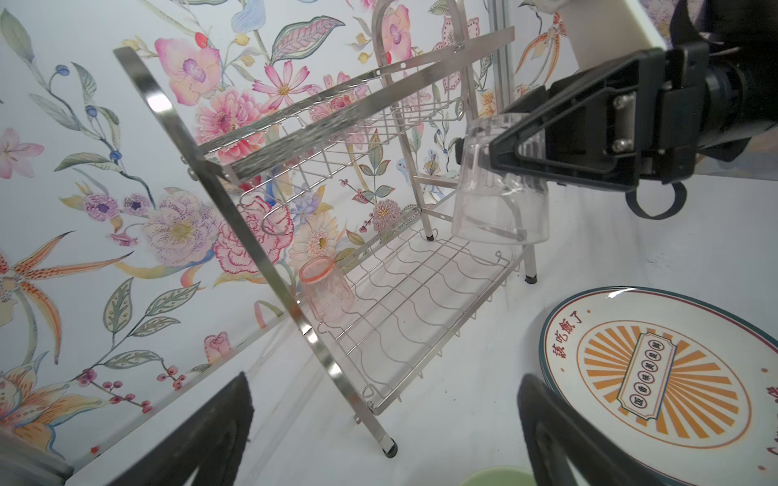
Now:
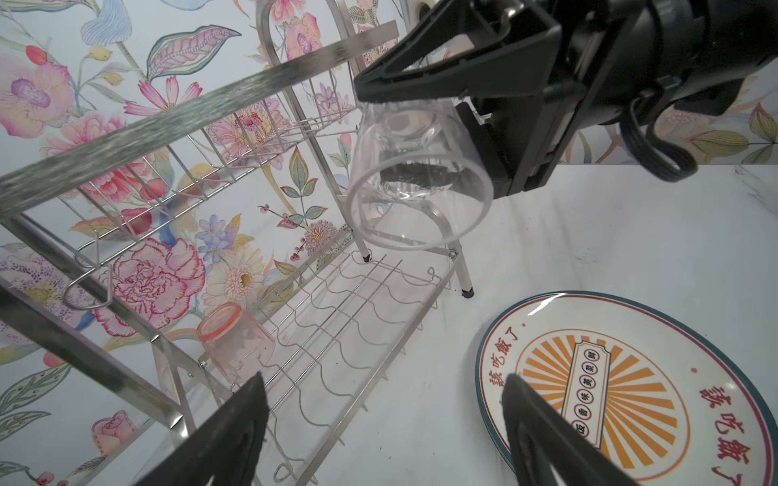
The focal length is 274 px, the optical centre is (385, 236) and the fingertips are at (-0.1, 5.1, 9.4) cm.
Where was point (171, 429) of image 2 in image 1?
[305, 335]
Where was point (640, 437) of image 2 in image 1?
[699, 416]
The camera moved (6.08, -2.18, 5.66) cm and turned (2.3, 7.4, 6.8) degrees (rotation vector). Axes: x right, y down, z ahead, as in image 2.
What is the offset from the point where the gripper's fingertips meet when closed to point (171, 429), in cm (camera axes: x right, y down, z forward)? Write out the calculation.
Same point in image 1: (305, 335)
Lens distortion: small
With the camera's turn undone = (305, 335) rotated by (-2.3, -7.4, -6.8) degrees = (277, 364)
Parallax in x = 277 - 171 = 106 px
Pixels from centre = 277 - 385 = -108 px
Depth = (focal length × move right - pixels from centre × move ahead) / parallax = (274 × 6.08 - (-108) × 5.66) / 106 = (1665.92 - (-611.28)) / 106 = 2277.2 / 106 = 21.5 cm
Right of the camera ≈ -16.8 cm
Down from the camera ≈ 14.3 cm
From the fingertips = (right, down, depth) - fingertips = (-16.8, 14.3, 21.5) - (-0.1, 5.1, 9.4) = (-16.7, 9.2, 12.1) cm
Between the fingers? no
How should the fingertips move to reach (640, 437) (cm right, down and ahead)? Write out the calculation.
Same point in image 1: (699, 416)
Lens distortion: small
With the camera's turn undone = (699, 416) rotated by (-2.3, -7.4, -6.8) degrees = (650, 375)
Parallax in y = 375 - 437 = -62 px
Pixels from centre = 375 - 236 = 139 px
Depth = (focal length × move down - pixels from centre × move ahead) / parallax = (274 × (-2.18) - 139 × 5.66) / (-62) = (-597.32 - 786.74) / (-62) = -1384.06 / (-62) = 22.3 cm
Right of the camera ≈ 20.9 cm
Down from the camera ≈ 15.4 cm
From the fingertips = (right, down, depth) - fingertips = (20.9, 15.4, 22.3) - (-0.1, 5.1, 9.4) = (21.0, 10.3, 12.9) cm
Between the fingers? no
